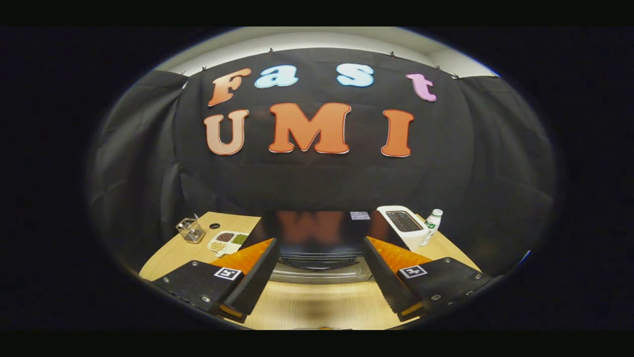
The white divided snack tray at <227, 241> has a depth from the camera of 55.2 centimetres.
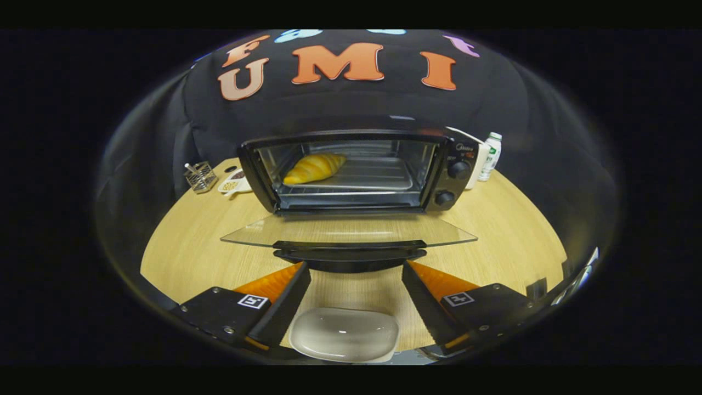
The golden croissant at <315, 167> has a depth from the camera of 33.1 centimetres.
